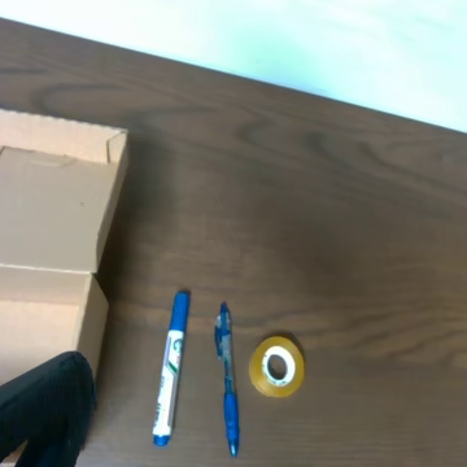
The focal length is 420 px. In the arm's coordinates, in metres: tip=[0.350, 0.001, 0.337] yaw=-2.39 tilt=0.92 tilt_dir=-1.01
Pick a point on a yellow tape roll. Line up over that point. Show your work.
Yellow tape roll: at (278, 345)
Going straight down, the gripper lands at: (205, 427)
Error right in the image ≈ 0.065 m
Error up in the image ≈ 0.078 m
Image right, in the arm's axes = (cos(yaw), sin(yaw)) = (cos(-2.39), sin(-2.39)) = (-0.731, -0.683)
Image up, in the arm's axes = (-sin(yaw), cos(yaw)) = (0.683, -0.731)
Move = error right × image right + error up × image up = 0.065 × (-0.731, -0.683) + 0.078 × (0.683, -0.731) = (0.006, -0.101) m
Goal = tip + move = (0.350, 0.001) + (0.006, -0.101) = (0.356, -0.100) m
Length of the move = √(0.006² + (-0.101)²) = 0.101 m
Already lined up (within 0.02 m)? 0.101 ≥ 0.02, so no
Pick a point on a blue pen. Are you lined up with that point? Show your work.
Blue pen: at (223, 337)
Going straight down, the gripper lands at: (205, 427)
Error right in the image ≈ 0.010 m
Error up in the image ≈ 0.084 m
Image right, in the arm's axes = (cos(yaw), sin(yaw)) = (cos(-2.39), sin(-2.39)) = (-0.731, -0.683)
Image up, in the arm's axes = (-sin(yaw), cos(yaw)) = (0.683, -0.731)
Move = error right × image right + error up × image up = 0.010 × (-0.731, -0.683) + 0.084 × (0.683, -0.731) = (0.050, -0.068) m
Goal = tip + move = (0.350, 0.001) + (0.050, -0.068) = (0.400, -0.067) m
Length of the move = √(0.050² + (-0.068)²) = 0.084 m
Lined up (within 0.02 m)? 0.084 ≥ 0.02, so no
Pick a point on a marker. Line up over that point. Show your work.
Marker: at (171, 367)
Going straight down, the gripper lands at: (205, 427)
Error right in the image ≈ -0.037 m
Error up in the image ≈ 0.051 m
Image right, in the arm's axes = (cos(yaw), sin(yaw)) = (cos(-2.39), sin(-2.39)) = (-0.731, -0.683)
Image up, in the arm's axes = (-sin(yaw), cos(yaw)) = (0.683, -0.731)
Move = error right × image right + error up × image up = -0.037 × (-0.731, -0.683) + 0.051 × (0.683, -0.731) = (0.062, -0.012) m
Goal = tip + move = (0.350, 0.001) + (0.062, -0.012) = (0.412, -0.011) m
Length of the move = √(0.062² + (-0.012)²) = 0.063 m
Already lined up (within 0.02 m)? 0.063 ≥ 0.02, so no
